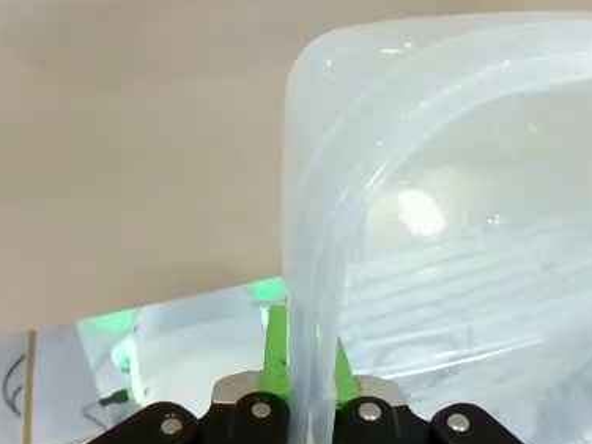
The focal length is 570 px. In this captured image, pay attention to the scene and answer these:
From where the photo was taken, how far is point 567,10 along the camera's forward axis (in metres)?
0.388

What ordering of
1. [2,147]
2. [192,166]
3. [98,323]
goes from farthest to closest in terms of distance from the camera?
[98,323] > [192,166] > [2,147]

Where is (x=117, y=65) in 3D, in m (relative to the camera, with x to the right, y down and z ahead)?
(-0.104, -0.091, 0.314)

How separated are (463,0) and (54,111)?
27.6 centimetres

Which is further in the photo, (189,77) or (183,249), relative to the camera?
(183,249)

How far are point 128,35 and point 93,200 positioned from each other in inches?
4.28

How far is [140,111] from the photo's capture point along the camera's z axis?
0.331 m

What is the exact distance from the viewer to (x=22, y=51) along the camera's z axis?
291 mm

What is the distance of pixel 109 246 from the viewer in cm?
36.8

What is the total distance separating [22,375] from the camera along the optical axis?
142.6 cm

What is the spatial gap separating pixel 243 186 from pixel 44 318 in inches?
6.79

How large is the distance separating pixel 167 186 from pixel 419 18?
0.655 feet

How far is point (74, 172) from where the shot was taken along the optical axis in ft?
1.105

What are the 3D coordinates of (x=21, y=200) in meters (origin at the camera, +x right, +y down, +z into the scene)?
(-0.174, -0.013, 0.334)

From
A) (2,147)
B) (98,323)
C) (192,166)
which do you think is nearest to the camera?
(2,147)

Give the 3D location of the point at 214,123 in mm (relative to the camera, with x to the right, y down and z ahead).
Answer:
(-50, -61, 350)

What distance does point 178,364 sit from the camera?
1.624ft

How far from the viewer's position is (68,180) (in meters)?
0.338

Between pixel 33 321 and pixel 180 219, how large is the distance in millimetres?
134

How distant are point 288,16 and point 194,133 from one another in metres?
0.093

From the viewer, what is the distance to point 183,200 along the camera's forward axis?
0.370 meters

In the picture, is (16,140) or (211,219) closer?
(16,140)
